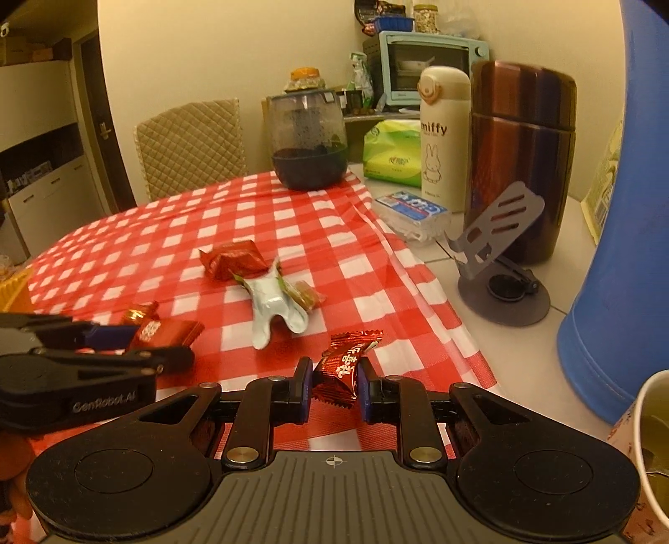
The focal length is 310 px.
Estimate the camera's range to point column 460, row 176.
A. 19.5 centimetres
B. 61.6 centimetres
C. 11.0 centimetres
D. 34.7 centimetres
D
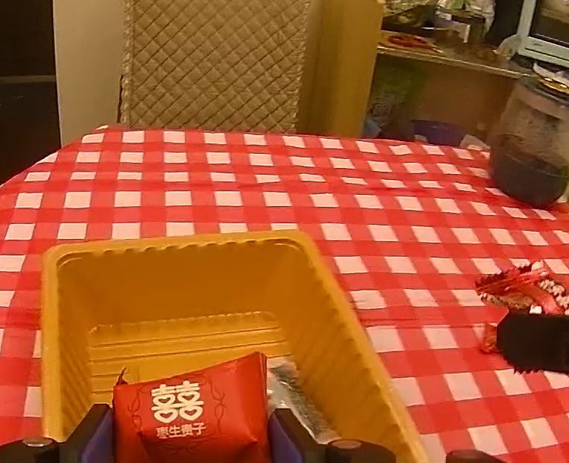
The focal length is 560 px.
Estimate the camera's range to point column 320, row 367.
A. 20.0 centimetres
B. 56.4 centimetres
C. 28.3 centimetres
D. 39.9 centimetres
D
